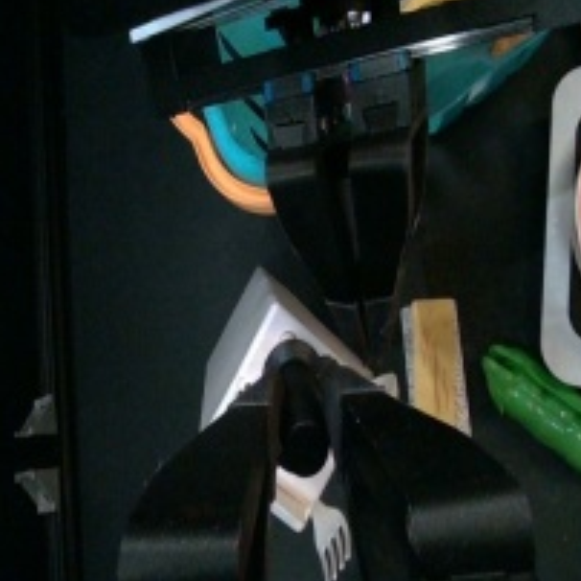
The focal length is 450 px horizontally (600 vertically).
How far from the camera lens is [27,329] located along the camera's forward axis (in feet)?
1.323

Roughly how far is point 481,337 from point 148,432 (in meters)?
0.275

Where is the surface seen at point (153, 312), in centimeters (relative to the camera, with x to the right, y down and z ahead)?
(-12.3, 1.5, 39.9)

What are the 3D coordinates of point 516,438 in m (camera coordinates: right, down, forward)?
(0.151, 0.074, 0.296)

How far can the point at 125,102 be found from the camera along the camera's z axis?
17.59 inches

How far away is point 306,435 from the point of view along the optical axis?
0.128 meters

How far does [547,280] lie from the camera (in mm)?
278

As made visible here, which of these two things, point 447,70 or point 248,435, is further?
point 447,70

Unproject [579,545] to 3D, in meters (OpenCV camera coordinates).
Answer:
(0.182, 0.120, 0.277)

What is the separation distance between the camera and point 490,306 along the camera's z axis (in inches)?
12.36

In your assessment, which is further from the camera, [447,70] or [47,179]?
[47,179]

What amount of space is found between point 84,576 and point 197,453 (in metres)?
0.369

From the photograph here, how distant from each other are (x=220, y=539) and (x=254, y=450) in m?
0.024

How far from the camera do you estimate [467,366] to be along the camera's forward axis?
0.312m

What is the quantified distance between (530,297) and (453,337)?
61 millimetres

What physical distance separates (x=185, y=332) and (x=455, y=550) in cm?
33.7

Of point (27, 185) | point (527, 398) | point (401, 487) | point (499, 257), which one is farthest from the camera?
point (27, 185)

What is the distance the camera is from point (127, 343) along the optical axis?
0.403m

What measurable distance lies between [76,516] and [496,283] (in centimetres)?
37.8

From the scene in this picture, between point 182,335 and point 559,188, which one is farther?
point 182,335

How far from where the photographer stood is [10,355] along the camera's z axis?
15.00 inches

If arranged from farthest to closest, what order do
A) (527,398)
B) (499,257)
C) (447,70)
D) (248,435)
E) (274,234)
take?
(274,234)
(499,257)
(527,398)
(447,70)
(248,435)

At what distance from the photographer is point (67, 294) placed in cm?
43.0
